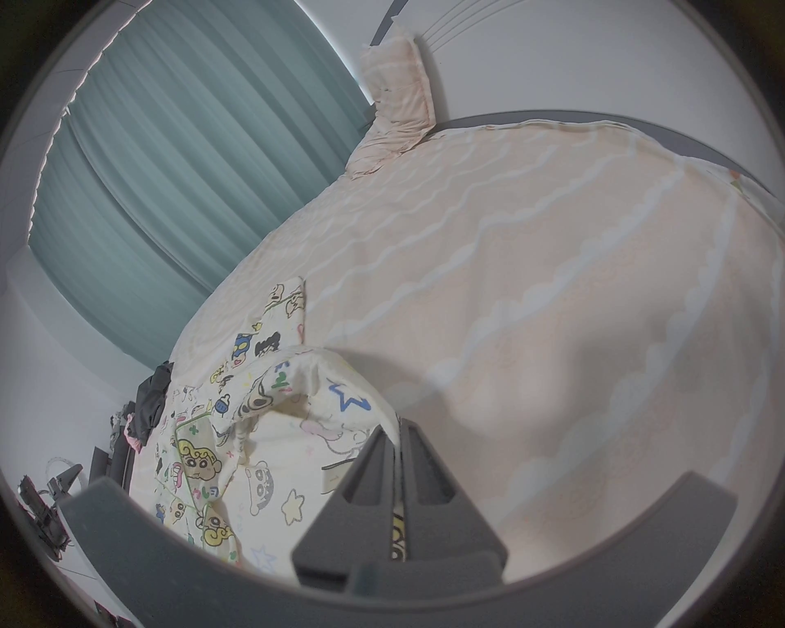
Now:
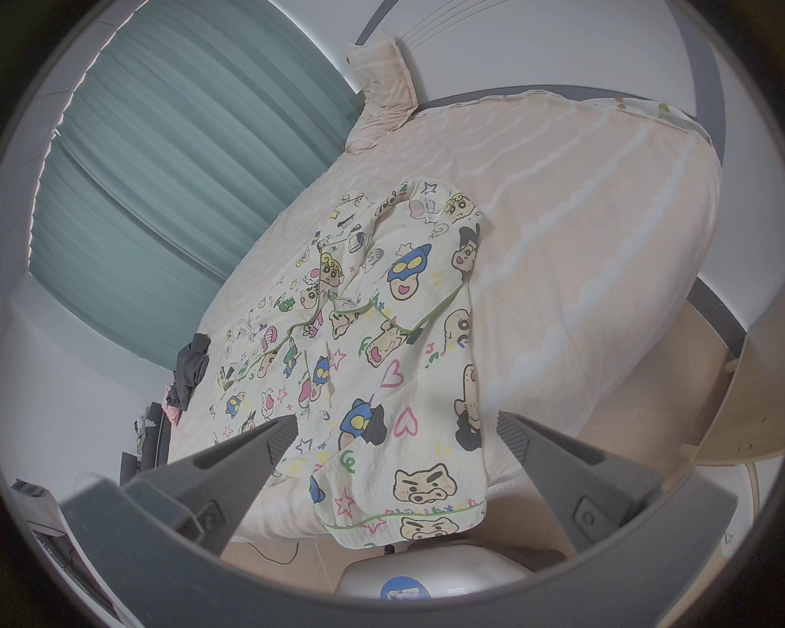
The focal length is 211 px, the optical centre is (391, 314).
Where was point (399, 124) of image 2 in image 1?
[409, 146]
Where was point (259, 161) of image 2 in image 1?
[257, 171]
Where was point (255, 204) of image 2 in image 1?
[249, 217]
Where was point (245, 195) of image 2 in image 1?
[239, 206]
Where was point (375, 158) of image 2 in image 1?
[366, 192]
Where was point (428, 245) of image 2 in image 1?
out of view
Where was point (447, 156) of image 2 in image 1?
[468, 222]
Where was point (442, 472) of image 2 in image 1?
out of view
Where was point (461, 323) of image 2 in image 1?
out of view
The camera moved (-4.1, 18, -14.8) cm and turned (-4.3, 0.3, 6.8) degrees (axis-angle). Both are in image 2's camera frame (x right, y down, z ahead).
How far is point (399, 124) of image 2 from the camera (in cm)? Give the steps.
In image 1: (409, 146)
Lens distortion: too large to triangulate
Estimated depth ≈ 68.0 cm
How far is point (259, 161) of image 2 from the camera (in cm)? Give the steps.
In image 1: (257, 171)
Lens distortion: too large to triangulate
Estimated depth ≈ 108.9 cm
